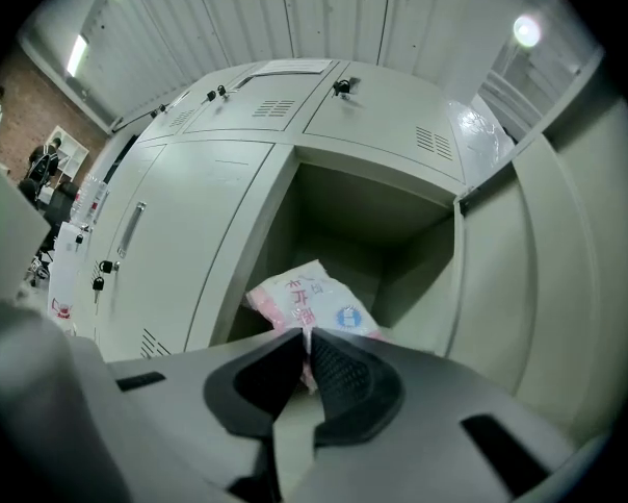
Question: What's the z-distance of the packet located at (312, 300) from the camera (centimeters)? Leave out the unit.
Answer: 13.7

Question: What's the z-distance of point (305, 317) from the camera (centimeters)? Leave out the unit.
Answer: 12.7

Question: What's the z-distance of point (314, 143) from the camera (centimeters)? Leave out the unit.
Answer: 19.5

Question: What's the z-distance of point (224, 278) from the camera (centimeters)? Leave out the unit.
Answer: 15.4

Question: What's the z-distance of point (272, 210) from the camera (centimeters)? Leave out the unit.
Answer: 19.2

Question: What's the z-distance of point (403, 151) from the camera (centimeters)? Leave out the unit.
Answer: 18.9

Question: I'd like the distance from the camera to point (398, 296). In centimeters, please. Leave out the unit.
Answer: 36.7

